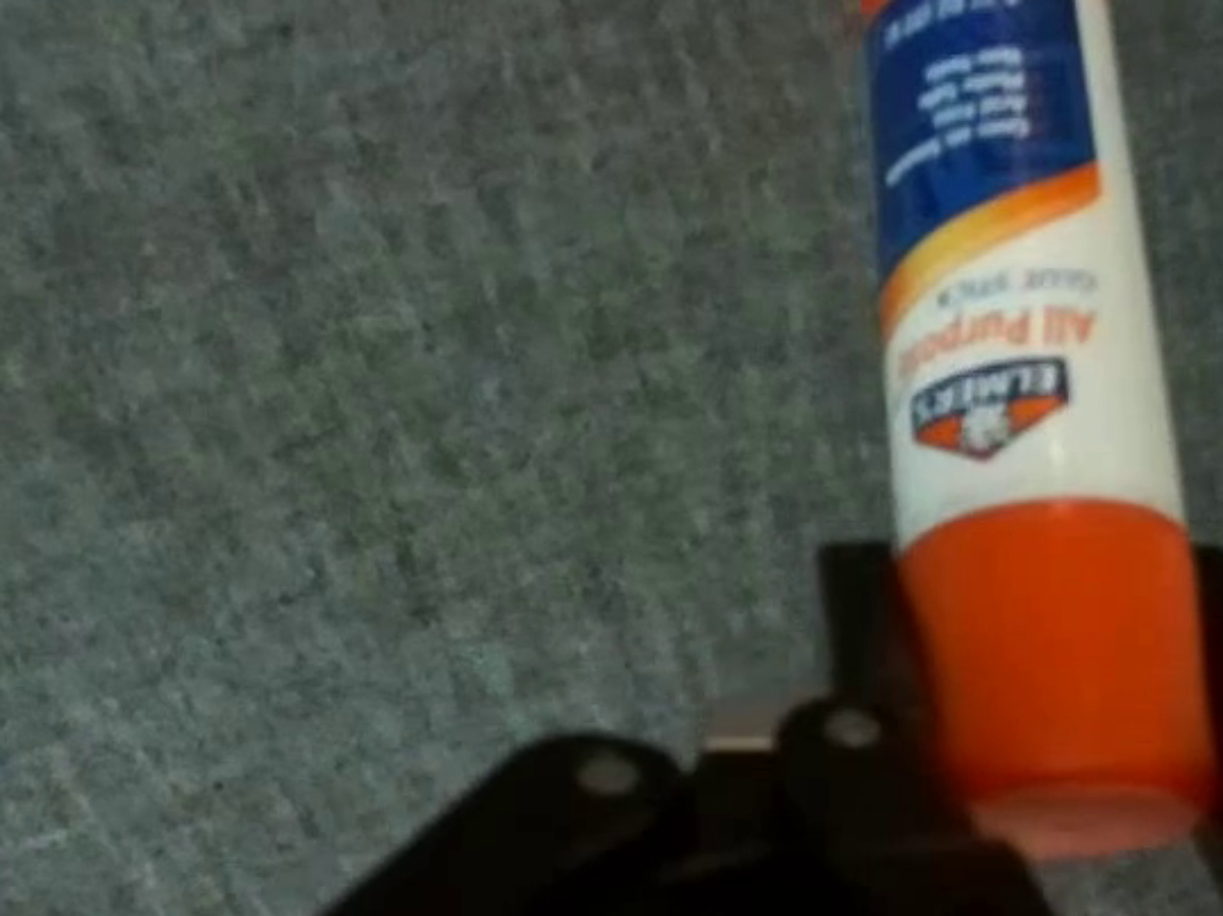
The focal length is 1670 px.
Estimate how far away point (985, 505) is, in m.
0.151
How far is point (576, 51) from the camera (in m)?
0.237
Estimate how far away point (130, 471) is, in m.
0.245
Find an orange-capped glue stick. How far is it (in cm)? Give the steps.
Position in the image: (1044, 544)
Edge pixels: (885, 369), (1155, 328)
Apparent size = sqrt((1155 - 885)^2 + (369 - 328)^2) = 273 px
True size: about 2.6 cm
Depth = focal length * true size / apparent size = 1670 * 2.6 / 273 = 15.9 cm
